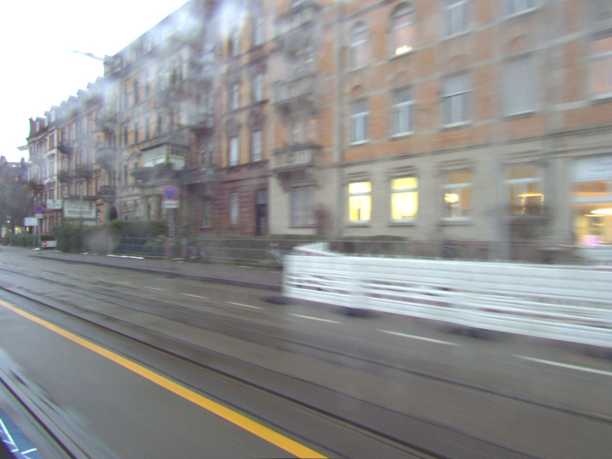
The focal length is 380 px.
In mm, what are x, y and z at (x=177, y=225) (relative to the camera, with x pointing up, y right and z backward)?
(210, -7459, -21995)

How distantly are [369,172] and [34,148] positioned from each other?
59109mm

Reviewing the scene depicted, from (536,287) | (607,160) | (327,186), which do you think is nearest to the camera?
(536,287)

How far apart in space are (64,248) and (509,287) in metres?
33.7

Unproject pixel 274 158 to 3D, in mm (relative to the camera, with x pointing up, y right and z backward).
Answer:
(4006, -1822, -22051)

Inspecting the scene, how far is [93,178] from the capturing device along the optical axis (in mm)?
42309

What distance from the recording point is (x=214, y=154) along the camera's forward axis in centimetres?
2778

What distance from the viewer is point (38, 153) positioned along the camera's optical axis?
56472mm

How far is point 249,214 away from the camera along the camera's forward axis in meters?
25.0

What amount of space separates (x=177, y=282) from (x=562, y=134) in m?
14.3

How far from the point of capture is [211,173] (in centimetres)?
2668

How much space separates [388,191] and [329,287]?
9.93 metres

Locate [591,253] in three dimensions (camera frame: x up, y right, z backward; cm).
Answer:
(-38, 462, -626)

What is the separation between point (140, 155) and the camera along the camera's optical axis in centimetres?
3513

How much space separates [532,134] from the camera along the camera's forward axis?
14.5 meters

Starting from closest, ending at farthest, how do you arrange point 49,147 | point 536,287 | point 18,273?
point 536,287 < point 18,273 < point 49,147

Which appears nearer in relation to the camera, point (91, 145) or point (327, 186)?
point (327, 186)

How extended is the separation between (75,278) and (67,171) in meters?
42.2

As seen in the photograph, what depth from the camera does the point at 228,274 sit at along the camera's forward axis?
13.9 m

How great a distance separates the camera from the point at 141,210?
30524mm

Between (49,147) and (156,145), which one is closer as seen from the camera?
(156,145)

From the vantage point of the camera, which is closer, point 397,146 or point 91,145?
point 397,146

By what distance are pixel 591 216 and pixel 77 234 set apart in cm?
3136
